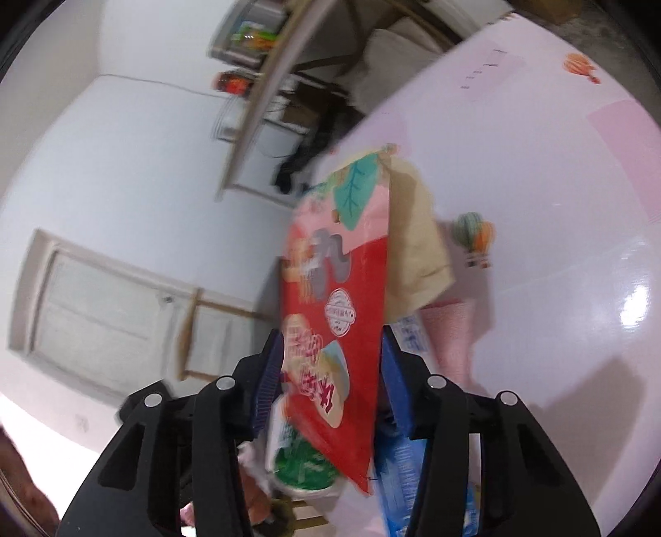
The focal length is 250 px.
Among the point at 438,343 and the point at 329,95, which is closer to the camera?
the point at 438,343

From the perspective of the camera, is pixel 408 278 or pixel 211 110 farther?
pixel 211 110

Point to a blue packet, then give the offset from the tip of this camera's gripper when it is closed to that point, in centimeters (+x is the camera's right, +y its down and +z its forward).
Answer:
[401,475], offset (3.6, 6.6, -3.5)

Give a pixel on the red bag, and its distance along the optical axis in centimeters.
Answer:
(335,331), 13.6 centimeters

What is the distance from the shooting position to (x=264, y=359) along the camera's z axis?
9.1 centimetres

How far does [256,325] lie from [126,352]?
1.115m

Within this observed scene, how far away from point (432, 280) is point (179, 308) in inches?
69.24

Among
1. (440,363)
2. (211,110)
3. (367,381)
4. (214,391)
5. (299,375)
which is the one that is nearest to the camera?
(214,391)

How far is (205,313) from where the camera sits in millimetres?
1635

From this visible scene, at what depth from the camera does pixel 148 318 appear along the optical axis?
54.24 inches

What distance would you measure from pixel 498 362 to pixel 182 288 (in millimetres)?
1621

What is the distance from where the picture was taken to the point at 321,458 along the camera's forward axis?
196 mm

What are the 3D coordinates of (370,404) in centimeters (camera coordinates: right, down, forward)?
(2.1, 6.2, 10.7)

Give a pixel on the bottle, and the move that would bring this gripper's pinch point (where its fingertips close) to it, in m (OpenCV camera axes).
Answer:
(302, 463), offset (-0.024, 0.143, 0.062)

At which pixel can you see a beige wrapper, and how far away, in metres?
[417, 248], 0.118 metres

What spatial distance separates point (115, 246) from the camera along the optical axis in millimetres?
1188

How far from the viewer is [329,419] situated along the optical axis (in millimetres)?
141

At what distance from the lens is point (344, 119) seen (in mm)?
951

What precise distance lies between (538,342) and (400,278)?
9.5 centimetres

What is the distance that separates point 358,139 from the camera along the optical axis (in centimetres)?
44.3

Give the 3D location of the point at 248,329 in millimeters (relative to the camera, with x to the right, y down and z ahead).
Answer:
(-564, 401, 1737)
